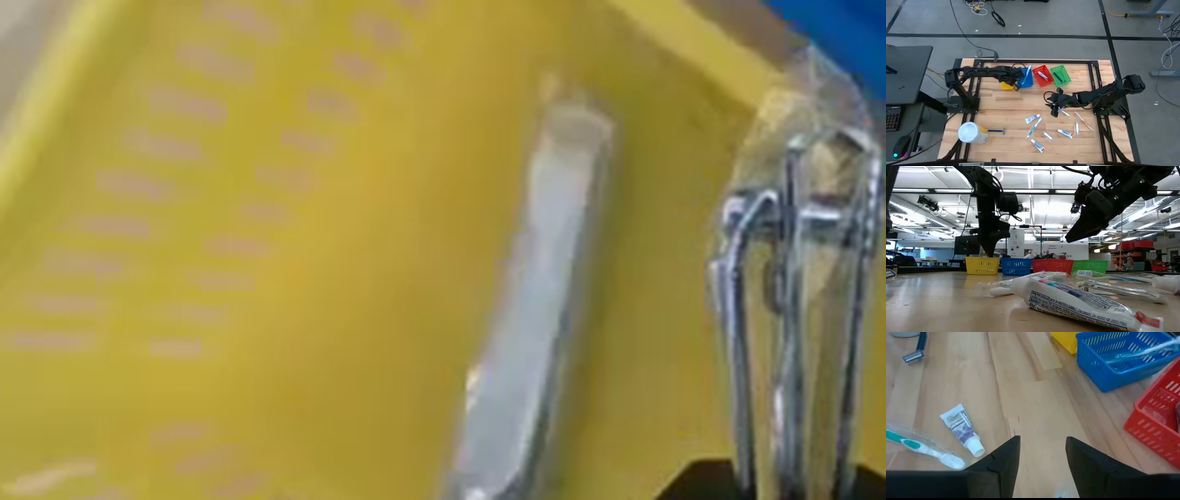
how far past point (28,210) is point (375,289), depth-wise
I need it in cm. Answer: by 3cm
What is the distance between the camera and point (34,104)? I need it in cm. Answer: Around 15cm.
For the log: distance between the yellow plastic basket near (120,359) and point (111,183)? I need it in cm. Answer: About 3cm, straight-line.
The yellow plastic basket near (120,359) — depth? I need it in cm. Answer: Its depth is about 19cm.
Work out how far point (179,183) is from the camera's viewpoint. I need it in cm. Answer: Roughly 17cm from the viewpoint.
Depth reading at point (468,41)? I need it in cm. Answer: About 18cm.
